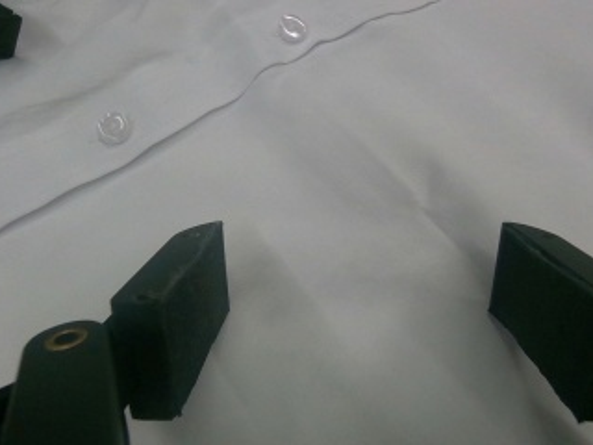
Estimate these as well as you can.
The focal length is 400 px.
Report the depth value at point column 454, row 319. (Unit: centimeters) Its depth is about 9.7 cm.
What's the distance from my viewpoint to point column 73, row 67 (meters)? 0.149 m, roughly.
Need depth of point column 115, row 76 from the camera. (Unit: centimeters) The depth is 14.8 cm.
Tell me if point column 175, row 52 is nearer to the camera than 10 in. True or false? True.
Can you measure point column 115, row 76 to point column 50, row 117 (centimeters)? The distance is about 2.6 cm.
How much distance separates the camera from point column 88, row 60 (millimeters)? It's about 152 mm away.
